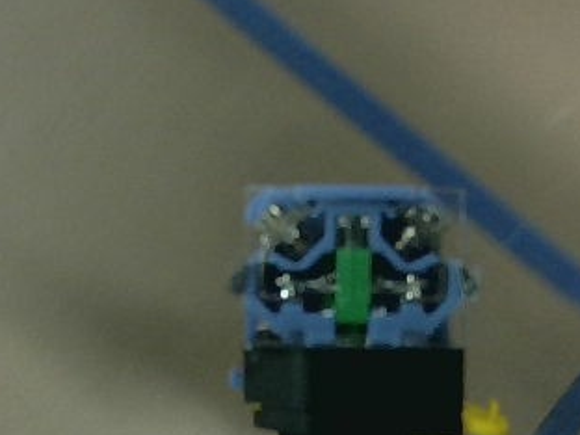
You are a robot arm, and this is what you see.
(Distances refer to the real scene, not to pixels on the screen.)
The vector from the spot at (132, 105) to the spot at (82, 157) has a length of 2.0 centimetres.
The distance from the spot at (525, 151) to the spot at (540, 277) is 3.5 centimetres.
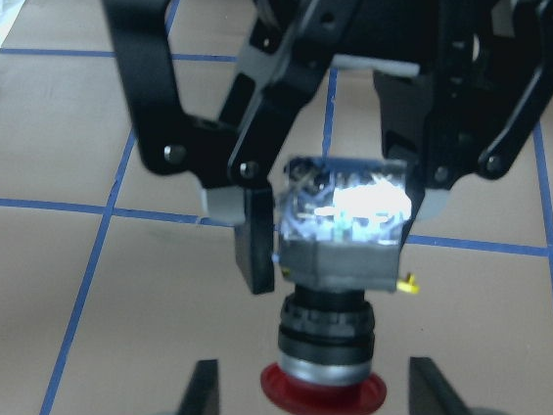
The vector from the spot at (229, 319) to the spot at (384, 99) has a length of 33.2 centimetres.
The distance from the spot at (542, 409) to the spot at (309, 270) is 37.6 centimetres.
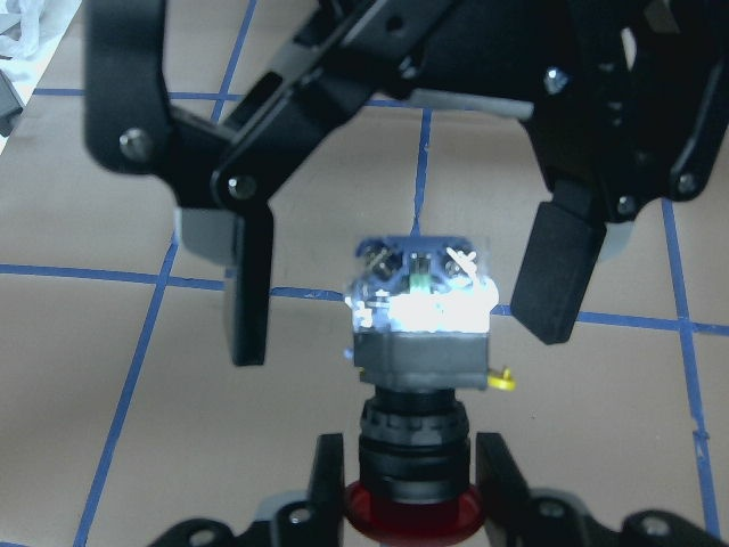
The vector from the spot at (440, 158) to the spot at (395, 343) has a length of 45.2 centimetres.
The distance from the spot at (92, 508) to the spot at (10, 222) is 31.8 centimetres.
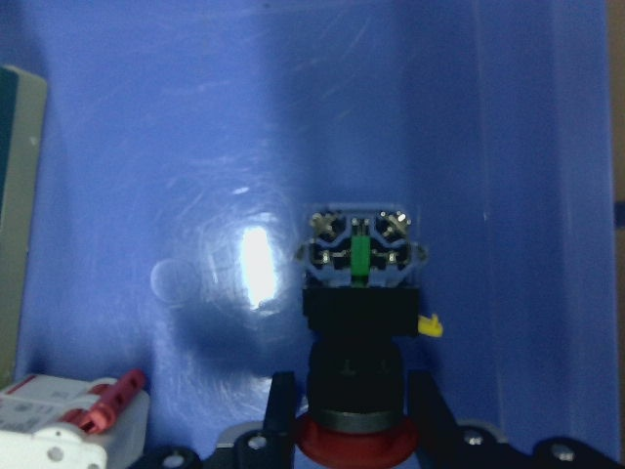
The vector from the spot at (98, 35) to the spot at (354, 206) has a length of 9.9 centimetres.
The distance from the spot at (310, 195) to the spot at (330, 255) is 2.8 centimetres.
